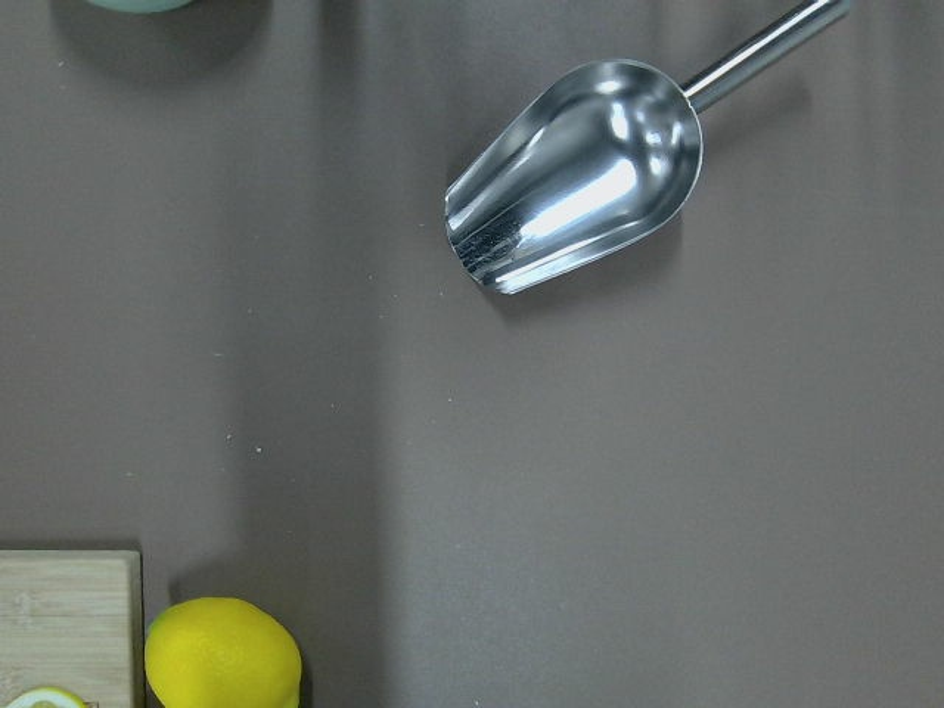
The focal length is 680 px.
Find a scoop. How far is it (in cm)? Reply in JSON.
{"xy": [598, 162], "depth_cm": 38.0}
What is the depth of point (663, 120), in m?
0.373
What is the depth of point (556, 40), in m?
0.406
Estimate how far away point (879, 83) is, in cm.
40.2
